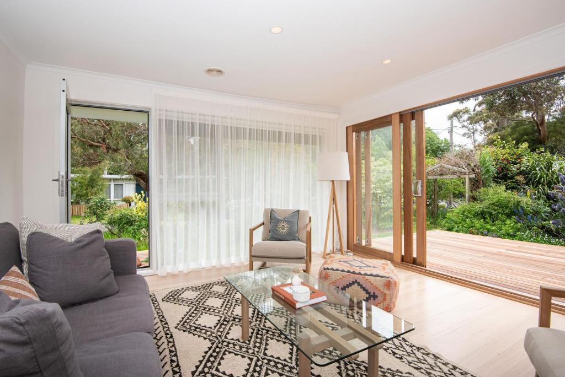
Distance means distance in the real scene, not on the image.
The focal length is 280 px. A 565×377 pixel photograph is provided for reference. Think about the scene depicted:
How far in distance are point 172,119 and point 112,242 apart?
2.10m

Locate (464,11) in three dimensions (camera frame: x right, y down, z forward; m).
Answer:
(1.46, -1.42, 2.27)

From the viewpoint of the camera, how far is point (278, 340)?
2.11 metres

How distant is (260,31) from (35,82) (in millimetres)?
2634

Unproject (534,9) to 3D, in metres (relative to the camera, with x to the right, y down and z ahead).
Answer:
(2.00, -1.42, 2.25)

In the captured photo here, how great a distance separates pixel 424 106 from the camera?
144 inches

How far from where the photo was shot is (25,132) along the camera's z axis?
3.09 meters

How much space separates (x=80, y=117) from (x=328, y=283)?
147 inches

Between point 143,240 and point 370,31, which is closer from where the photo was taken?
point 370,31

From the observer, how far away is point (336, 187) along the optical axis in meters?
5.00

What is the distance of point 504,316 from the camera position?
2.54m

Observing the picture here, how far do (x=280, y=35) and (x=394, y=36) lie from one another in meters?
1.07

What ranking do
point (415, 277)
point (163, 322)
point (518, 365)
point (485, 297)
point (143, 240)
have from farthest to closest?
1. point (143, 240)
2. point (415, 277)
3. point (485, 297)
4. point (163, 322)
5. point (518, 365)

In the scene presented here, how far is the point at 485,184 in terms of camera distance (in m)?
4.10

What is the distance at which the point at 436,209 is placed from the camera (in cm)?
464

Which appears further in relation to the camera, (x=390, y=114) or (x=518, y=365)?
(x=390, y=114)

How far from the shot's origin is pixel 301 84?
12.6 ft

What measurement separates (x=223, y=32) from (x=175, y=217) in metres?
2.37

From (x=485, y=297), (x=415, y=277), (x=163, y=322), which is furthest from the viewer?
(x=415, y=277)

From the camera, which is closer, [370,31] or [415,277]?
[370,31]

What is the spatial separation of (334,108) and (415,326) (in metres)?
3.75

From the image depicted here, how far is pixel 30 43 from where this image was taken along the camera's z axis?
2707mm

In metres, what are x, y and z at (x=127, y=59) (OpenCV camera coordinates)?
(-1.67, -1.39, 3.06)
